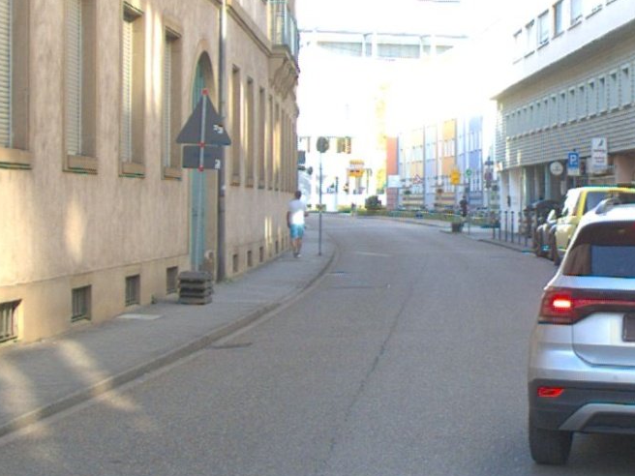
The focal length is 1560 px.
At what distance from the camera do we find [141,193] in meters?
22.6

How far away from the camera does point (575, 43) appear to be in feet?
189

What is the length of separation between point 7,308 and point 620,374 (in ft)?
30.4

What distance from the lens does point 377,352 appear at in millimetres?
15705

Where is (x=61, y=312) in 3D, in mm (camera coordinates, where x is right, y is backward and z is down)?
(-2862, -18119, 798)

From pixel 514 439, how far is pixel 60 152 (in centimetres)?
967

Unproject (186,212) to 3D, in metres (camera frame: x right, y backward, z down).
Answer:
(-2.13, -26.08, -0.40)

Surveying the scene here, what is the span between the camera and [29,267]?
17.0m

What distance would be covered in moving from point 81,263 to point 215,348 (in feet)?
10.2

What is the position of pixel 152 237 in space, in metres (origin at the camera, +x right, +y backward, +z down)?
(-2.40, -23.31, -0.01)

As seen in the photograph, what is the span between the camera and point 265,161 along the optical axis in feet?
124

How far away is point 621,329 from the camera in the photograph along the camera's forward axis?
28.6ft

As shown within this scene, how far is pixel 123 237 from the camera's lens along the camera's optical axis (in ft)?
70.1

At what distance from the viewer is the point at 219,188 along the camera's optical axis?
96.0ft

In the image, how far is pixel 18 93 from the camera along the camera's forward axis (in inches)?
665

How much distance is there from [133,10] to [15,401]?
1146cm

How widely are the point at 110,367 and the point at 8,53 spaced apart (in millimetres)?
4101
